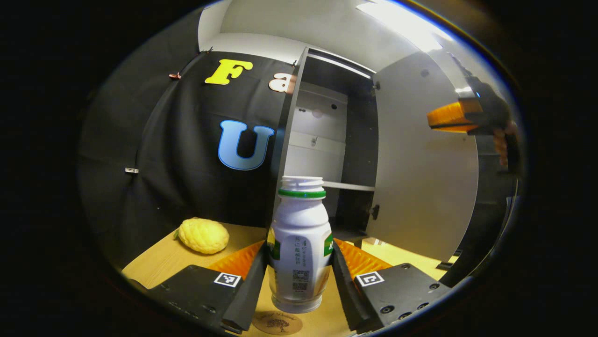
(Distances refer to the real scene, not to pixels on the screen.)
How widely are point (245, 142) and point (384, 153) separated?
0.707 meters

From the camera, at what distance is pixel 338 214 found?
708 mm

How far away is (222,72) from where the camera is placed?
726 millimetres

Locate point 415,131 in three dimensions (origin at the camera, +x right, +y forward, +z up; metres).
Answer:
(0.362, 0.339, 0.137)

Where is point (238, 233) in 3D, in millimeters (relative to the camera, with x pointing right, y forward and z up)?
(-297, 643, -357)

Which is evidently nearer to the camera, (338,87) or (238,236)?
(238,236)

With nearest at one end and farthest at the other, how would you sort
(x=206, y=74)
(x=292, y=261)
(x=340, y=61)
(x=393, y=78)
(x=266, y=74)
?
(x=292, y=261) < (x=393, y=78) < (x=340, y=61) < (x=206, y=74) < (x=266, y=74)

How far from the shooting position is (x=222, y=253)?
1.390ft

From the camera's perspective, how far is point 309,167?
728 millimetres

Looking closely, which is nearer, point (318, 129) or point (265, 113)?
point (318, 129)

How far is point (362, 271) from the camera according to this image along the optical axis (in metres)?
0.069

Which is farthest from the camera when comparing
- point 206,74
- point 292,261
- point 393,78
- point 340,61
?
point 206,74

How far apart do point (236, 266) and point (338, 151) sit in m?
0.756

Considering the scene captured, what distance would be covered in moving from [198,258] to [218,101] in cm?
92.3

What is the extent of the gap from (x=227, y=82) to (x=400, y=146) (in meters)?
1.048

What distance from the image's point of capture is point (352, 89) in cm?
69.7

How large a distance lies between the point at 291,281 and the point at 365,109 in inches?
29.64

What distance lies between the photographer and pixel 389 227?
15.22 inches

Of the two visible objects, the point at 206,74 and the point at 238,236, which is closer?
the point at 238,236

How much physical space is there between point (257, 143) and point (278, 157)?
0.447 metres

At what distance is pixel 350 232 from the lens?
1.650 ft

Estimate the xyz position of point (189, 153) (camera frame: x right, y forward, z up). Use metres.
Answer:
(-0.609, 0.682, 0.111)

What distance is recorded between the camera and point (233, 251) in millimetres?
465
